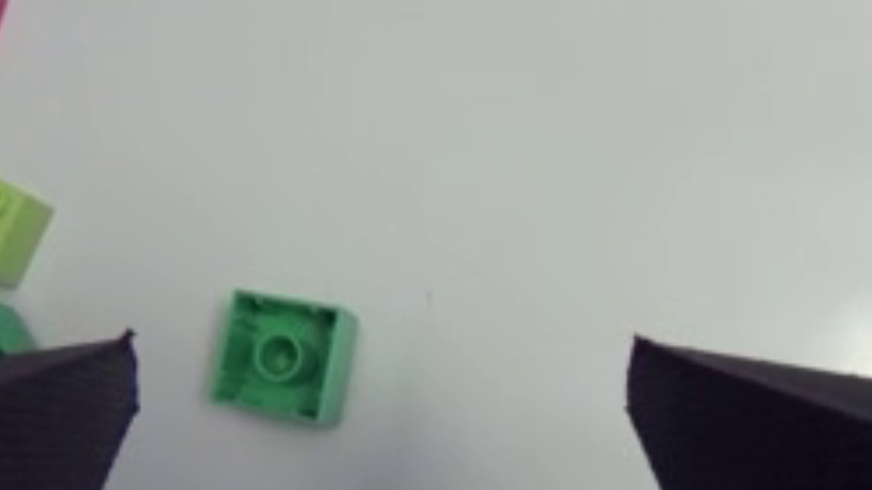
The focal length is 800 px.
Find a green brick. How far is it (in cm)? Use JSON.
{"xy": [288, 337], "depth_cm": 20.7}
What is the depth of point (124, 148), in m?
0.262
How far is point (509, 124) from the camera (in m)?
0.238
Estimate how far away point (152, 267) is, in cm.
24.4
